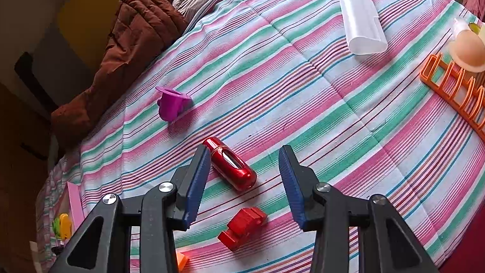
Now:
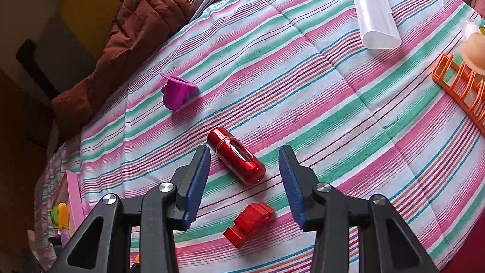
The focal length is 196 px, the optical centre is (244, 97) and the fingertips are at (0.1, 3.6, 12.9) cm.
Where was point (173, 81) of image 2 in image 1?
[167, 94]
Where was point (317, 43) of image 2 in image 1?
[304, 52]
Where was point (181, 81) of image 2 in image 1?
[176, 93]
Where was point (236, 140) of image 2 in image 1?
[228, 149]
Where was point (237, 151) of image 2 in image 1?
[229, 160]
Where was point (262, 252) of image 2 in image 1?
[256, 255]
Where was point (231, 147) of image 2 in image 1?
[224, 156]
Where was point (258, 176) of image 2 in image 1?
[249, 182]
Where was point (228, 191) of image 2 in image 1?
[222, 197]
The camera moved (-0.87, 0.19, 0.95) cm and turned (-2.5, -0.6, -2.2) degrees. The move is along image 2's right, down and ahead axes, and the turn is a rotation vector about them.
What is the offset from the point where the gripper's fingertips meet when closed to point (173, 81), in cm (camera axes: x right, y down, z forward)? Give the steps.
Match in image 1: (167, 94)
Lens distortion: small
With the camera's turn undone = (167, 94) rotated by (2.5, 0.6, 2.2) degrees = (170, 83)
Shift in x = 170 − 173 = -3 px, too small to triangulate
Depth by eye ≈ 24.8 cm
Right of the camera ≈ -9.4 cm
Down from the camera ≈ -2.2 cm
From the fingertips = (right, down, depth) − fingertips = (-9.4, -2.2, 24.8) − (0.1, 3.6, 12.9) = (-9.5, -5.8, 11.9) cm
Between the fingers? no
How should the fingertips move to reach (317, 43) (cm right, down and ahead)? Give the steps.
Match in image 1: (304, 52)
Lens distortion: small
With the camera's turn undone = (304, 52) rotated by (2.5, 0.6, 2.2) degrees = (309, 45)
Shift in x = 309 − 317 = -8 px, too small to triangulate
Depth by eye ≈ 23.4 cm
Right of the camera ≈ 9.4 cm
Down from the camera ≈ -6.9 cm
From the fingertips = (right, down, depth) − fingertips = (9.4, -6.9, 23.4) − (0.1, 3.6, 12.9) = (9.3, -10.5, 10.5) cm
Between the fingers? no
